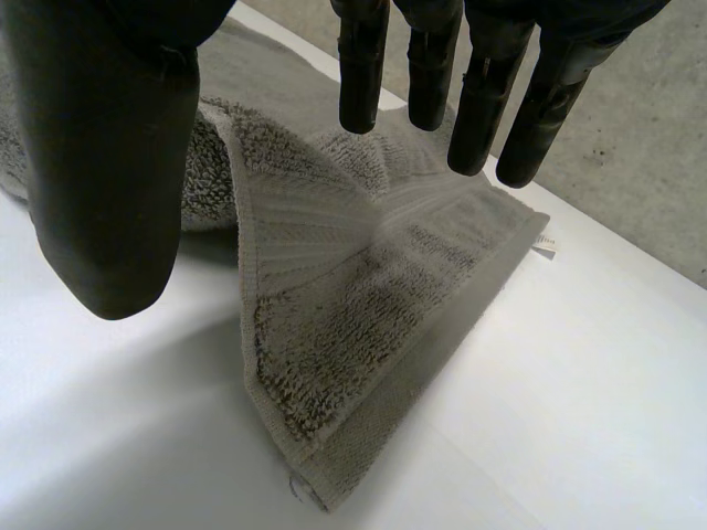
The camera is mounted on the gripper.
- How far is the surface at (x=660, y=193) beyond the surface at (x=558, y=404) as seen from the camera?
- Roughly 0.329 meters
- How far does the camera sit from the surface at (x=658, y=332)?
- Roughly 0.364 meters
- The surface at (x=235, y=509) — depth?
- Roughly 0.120 meters
